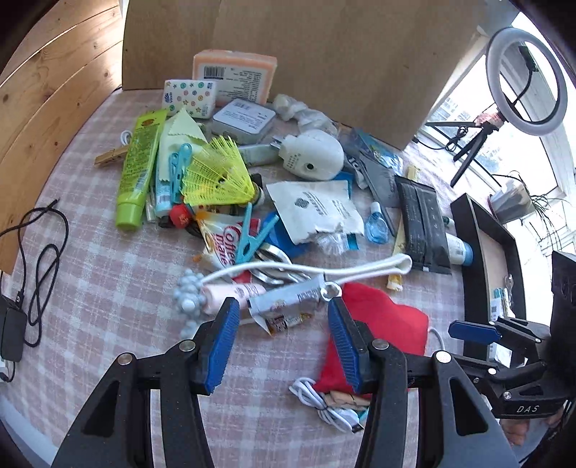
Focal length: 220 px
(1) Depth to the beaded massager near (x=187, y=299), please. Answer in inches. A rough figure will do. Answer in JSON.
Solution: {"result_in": 5}
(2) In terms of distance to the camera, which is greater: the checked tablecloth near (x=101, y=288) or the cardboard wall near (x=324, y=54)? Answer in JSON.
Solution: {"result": "cardboard wall"}
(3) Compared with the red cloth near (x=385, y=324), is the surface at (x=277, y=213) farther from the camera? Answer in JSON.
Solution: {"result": true}
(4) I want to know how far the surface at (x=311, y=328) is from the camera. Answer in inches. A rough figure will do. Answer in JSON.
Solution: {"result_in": 8}
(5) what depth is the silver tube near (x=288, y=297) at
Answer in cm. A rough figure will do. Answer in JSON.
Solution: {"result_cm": 16}
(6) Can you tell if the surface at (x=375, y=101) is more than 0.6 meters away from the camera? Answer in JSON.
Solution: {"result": false}
